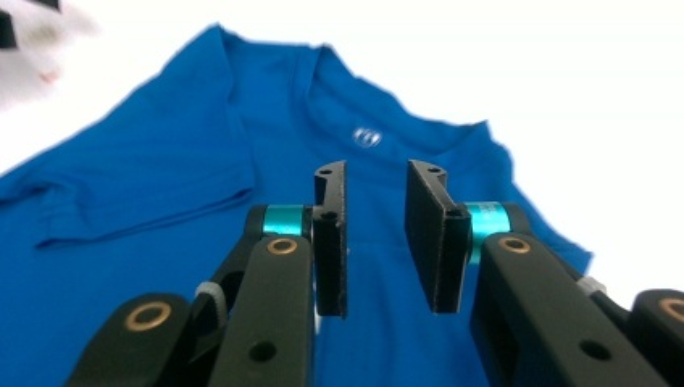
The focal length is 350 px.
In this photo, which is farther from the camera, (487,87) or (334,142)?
(487,87)

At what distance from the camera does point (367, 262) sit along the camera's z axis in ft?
0.575

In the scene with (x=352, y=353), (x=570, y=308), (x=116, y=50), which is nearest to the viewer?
(x=570, y=308)

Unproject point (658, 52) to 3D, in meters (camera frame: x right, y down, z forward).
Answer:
(0.223, -0.099, 0.245)

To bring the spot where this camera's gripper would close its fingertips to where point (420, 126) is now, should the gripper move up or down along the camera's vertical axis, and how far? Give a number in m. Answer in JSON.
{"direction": "up", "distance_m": 0.047}

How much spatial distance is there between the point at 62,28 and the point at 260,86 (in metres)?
0.194

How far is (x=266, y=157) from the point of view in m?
0.211

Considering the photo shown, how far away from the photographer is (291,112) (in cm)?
22.6

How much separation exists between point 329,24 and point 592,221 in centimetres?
22.5

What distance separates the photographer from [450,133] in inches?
8.27

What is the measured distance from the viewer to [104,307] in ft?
0.561

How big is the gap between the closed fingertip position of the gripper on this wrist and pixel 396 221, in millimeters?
77

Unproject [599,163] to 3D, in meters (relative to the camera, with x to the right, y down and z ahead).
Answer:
(0.150, -0.017, 0.203)

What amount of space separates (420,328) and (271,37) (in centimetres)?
23.1

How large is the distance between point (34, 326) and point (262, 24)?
0.797ft

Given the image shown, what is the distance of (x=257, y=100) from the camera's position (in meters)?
0.233

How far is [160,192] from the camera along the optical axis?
20.0 cm

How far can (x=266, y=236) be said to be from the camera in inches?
3.24

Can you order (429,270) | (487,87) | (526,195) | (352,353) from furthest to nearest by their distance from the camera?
(487,87) > (526,195) > (352,353) > (429,270)

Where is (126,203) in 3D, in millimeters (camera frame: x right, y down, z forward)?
(-121, 6, 197)

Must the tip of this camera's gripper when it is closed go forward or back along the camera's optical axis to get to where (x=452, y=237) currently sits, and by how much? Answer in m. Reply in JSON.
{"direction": "back", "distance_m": 0.031}

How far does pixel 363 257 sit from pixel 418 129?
0.087m

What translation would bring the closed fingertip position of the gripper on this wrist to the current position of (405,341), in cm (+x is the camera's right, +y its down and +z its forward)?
(2.0, 5.9, 4.3)

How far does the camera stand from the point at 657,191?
0.192m

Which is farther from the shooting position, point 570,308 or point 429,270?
point 429,270

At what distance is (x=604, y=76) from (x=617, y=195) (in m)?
0.096

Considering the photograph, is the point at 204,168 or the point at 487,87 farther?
the point at 487,87
